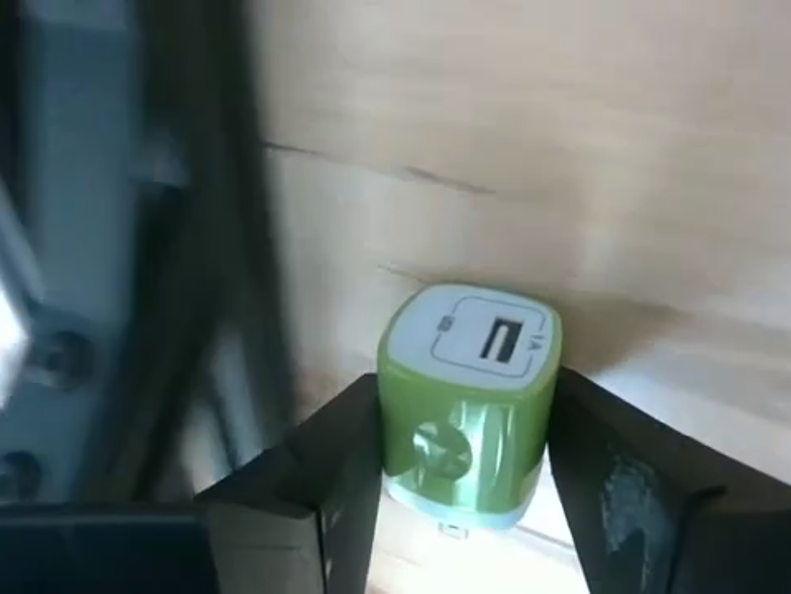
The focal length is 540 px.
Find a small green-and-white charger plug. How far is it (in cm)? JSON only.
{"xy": [473, 337], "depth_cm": 9.4}
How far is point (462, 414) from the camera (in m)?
0.09
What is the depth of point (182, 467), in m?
0.10
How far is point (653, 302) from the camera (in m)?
0.10
